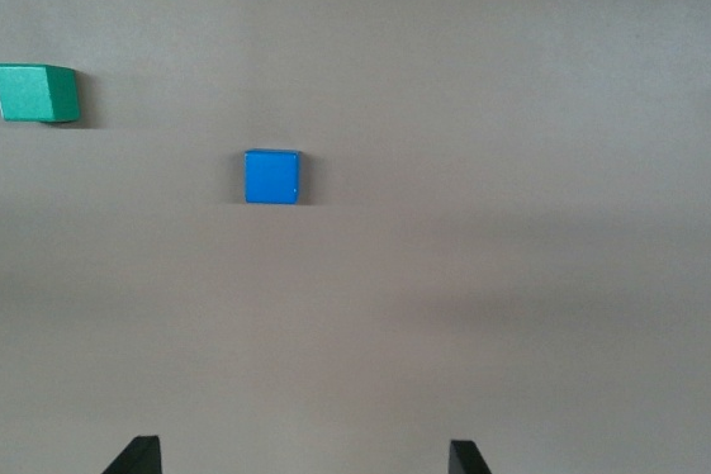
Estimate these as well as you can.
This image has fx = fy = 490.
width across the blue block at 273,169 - 51 millimetres
